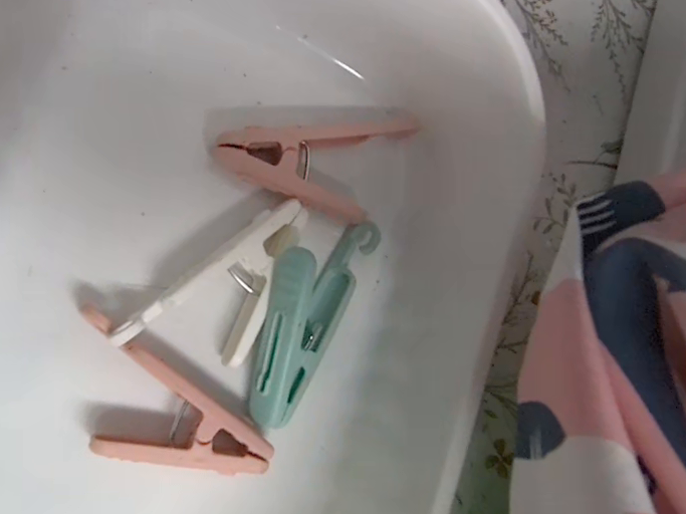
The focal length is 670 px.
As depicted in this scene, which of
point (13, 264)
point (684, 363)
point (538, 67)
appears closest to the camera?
point (684, 363)

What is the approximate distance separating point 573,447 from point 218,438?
12.1 centimetres

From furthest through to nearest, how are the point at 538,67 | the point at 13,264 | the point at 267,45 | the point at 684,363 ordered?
the point at 538,67
the point at 267,45
the point at 13,264
the point at 684,363

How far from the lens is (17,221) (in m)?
0.211

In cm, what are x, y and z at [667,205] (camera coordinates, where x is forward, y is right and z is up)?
(17.8, 8.3, 1.2)

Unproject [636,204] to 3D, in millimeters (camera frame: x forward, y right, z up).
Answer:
(177, 75, 12)

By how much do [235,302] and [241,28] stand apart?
0.093 m

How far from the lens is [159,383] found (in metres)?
0.224

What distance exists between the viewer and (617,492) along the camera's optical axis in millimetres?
136

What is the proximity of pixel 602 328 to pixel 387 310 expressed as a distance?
4.12 inches

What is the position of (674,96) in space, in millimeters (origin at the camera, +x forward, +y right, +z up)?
(288, 137, 62)

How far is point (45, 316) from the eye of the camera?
0.213 meters

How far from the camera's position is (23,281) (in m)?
0.211

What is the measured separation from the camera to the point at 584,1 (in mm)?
310

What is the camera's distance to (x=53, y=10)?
20.8cm

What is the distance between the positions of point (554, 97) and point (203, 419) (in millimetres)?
196

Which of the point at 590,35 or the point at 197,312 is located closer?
the point at 197,312

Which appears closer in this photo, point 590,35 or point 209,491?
point 209,491

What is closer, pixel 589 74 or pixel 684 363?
pixel 684 363

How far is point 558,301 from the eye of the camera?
0.549 ft

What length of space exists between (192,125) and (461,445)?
0.134 meters

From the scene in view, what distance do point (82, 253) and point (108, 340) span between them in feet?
0.094

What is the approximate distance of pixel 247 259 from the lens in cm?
23.2
